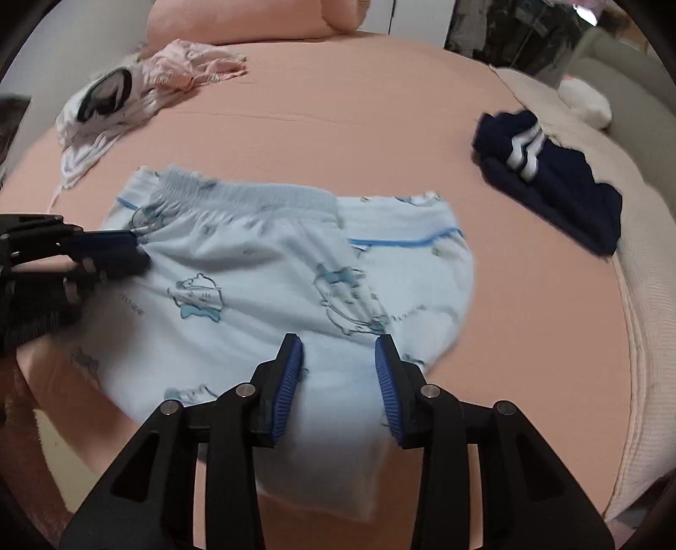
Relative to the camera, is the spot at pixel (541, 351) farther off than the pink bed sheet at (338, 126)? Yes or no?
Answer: no
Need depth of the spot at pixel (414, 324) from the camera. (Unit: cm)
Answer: About 13.0 cm.
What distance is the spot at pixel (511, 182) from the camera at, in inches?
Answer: Somewhere near 8.3 in.
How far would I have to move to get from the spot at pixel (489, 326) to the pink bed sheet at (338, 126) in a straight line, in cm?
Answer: ~24.3 cm
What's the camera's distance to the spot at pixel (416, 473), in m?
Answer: The spot at pixel (416, 473) sits about 0.103 m away.
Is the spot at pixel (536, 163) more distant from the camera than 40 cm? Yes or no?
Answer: no
